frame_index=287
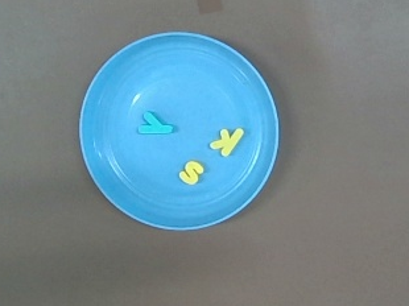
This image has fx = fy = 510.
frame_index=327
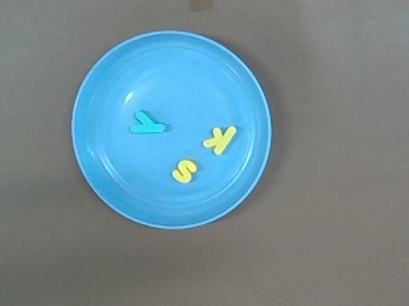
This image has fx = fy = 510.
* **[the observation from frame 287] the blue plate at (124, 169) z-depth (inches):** 20.8
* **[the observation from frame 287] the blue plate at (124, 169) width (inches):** 7.8
